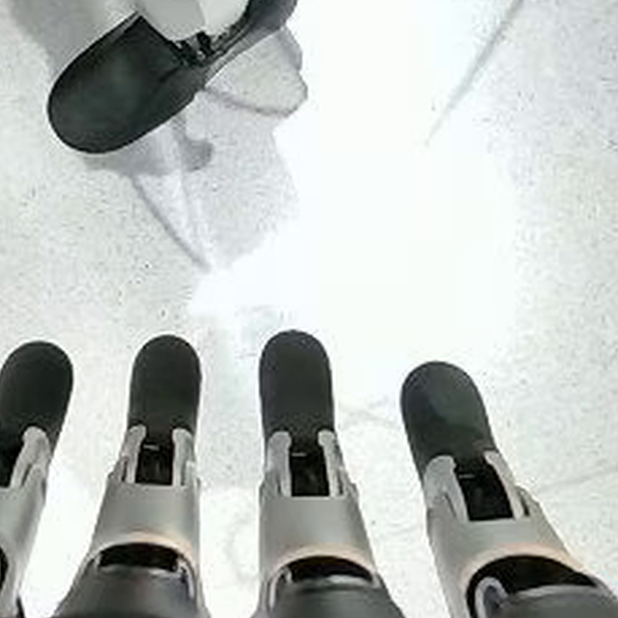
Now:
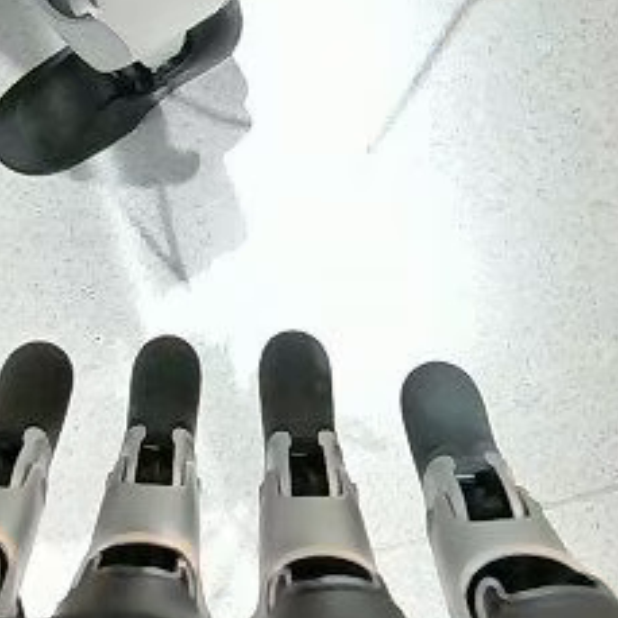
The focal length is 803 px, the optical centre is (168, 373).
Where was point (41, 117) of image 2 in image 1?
[102, 93]
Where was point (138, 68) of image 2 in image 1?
[201, 38]
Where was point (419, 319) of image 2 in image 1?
[489, 280]
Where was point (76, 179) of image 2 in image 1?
[136, 154]
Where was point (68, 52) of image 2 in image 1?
[132, 24]
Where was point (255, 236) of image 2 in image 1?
[318, 203]
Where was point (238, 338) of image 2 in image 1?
[304, 307]
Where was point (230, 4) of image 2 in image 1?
out of view
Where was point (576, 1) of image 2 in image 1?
out of view
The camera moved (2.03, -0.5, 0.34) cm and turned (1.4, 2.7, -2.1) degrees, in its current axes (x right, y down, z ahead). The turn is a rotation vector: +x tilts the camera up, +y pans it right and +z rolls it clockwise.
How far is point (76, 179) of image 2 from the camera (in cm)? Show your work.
Match in image 1: (136, 154)
Lens distortion: small
With the camera's turn undone = (136, 154) rotated by (-1.4, -2.7, 2.1) degrees = (106, 173)
Shift in x = 106 − 76 = 30 px
Pixels from centre = 106 − 168 = -62 px
Depth = (focal length × move right − pixels from centre × move ahead) ÷ shift = (803 × 2.03 − (-62) × 0.34) ÷ 30 = (1630.09 − (-21.08)) ÷ 30 = 1651.17 ÷ 30 = 55.0 cm
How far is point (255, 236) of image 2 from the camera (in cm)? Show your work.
Match in image 1: (318, 203)
Lens distortion: small
With the camera's turn undone = (318, 203) rotated by (-1.4, -2.7, 2.1) degrees = (284, 229)
Shift in x = 284 − 255 = 29 px
Pixels from centre = 284 − 168 = 116 px
Depth = (focal length × move right − pixels from centre × move ahead) ÷ shift = (803 × 2.03 − 116 × 0.34) ÷ 29 = (1630.09 − 39.44) ÷ 29 = 1590.65 ÷ 29 = 54.9 cm
